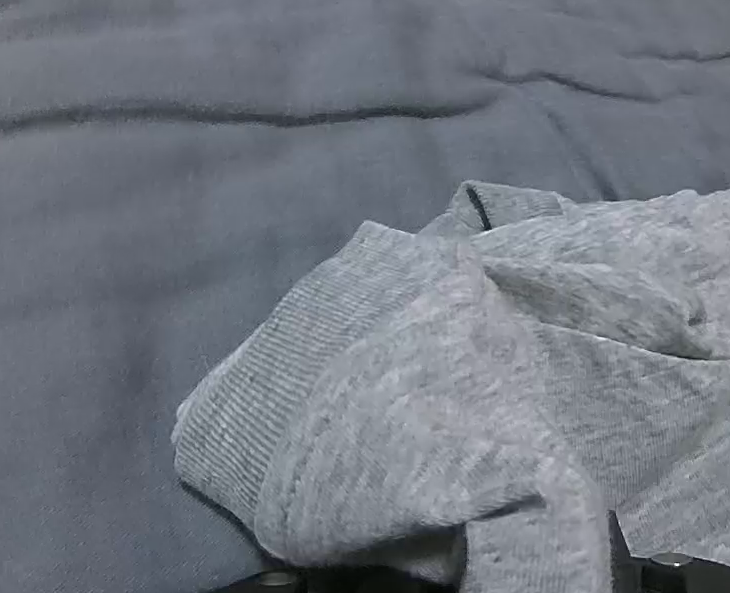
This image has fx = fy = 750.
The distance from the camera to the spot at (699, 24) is 33 cm.
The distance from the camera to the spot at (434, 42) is 23 cm.
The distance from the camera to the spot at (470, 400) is 11 cm.
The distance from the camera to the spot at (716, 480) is 14 cm.
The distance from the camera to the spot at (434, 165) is 20 cm.
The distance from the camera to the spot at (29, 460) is 12 cm.
